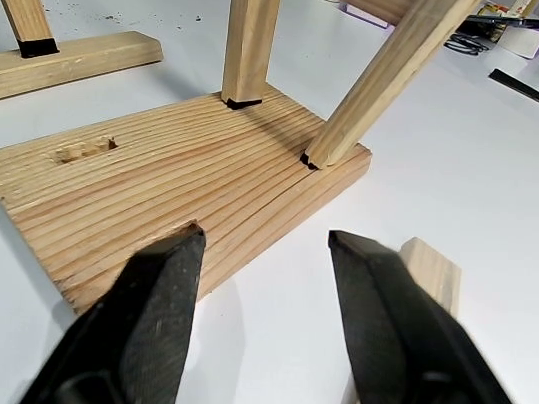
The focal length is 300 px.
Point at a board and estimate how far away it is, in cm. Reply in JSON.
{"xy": [174, 193], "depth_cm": 17.0}
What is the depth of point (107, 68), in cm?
27.2
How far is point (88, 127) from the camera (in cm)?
19.3
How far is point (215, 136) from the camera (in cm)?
21.5
